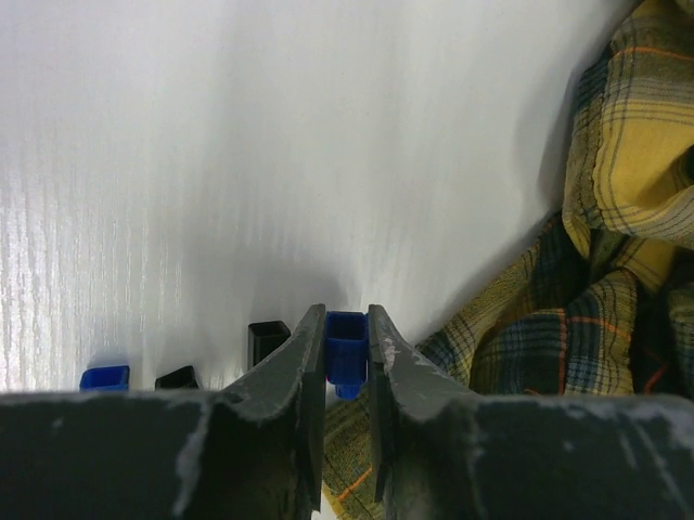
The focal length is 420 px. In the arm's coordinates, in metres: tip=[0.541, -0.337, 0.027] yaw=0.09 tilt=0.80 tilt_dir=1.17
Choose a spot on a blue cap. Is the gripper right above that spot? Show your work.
Blue cap: pixel (346, 346)
Where the gripper would land: (346, 313)
Error right in the picture ≈ -0.008 m
Error up in the picture ≈ -0.004 m
Picture right, in the arm's axes = (cos(yaw), sin(yaw)) = (cos(0.09), sin(0.09)) = (0.996, 0.090)
Picture up, in the arm's axes = (-sin(yaw), cos(yaw)) = (-0.090, 0.996)
Move = error right × picture right + error up × picture up = -0.008 × (0.996, 0.090) + (-0.004) × (-0.090, 0.996) = (-0.008, -0.005) m
New position = tip + move = (0.541, -0.337) + (-0.008, -0.005) = (0.533, -0.342) m
Length of the move = √((-0.008)² + (-0.005)²) = 0.009 m
Lined up (within 0.02 m)? 0.009 < 0.02, so yes
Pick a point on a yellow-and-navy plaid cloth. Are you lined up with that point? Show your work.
Yellow-and-navy plaid cloth: pixel (640, 163)
Where the gripper would land: (346, 313)
Error right in the picture ≈ 0.094 m
Error up in the picture ≈ 0.052 m
Picture right, in the arm's axes = (cos(yaw), sin(yaw)) = (cos(0.09), sin(0.09)) = (0.996, 0.090)
Picture up, in the arm's axes = (-sin(yaw), cos(yaw)) = (-0.090, 0.996)
Move = error right × picture right + error up × picture up = 0.094 × (0.996, 0.090) + 0.052 × (-0.090, 0.996) = (0.089, 0.060) m
New position = tip + move = (0.541, -0.337) + (0.089, 0.060) = (0.630, -0.277) m
Length of the move = √(0.089² + 0.060²) = 0.107 m
Lined up (within 0.02 m)? 0.107 ≥ 0.02, so no
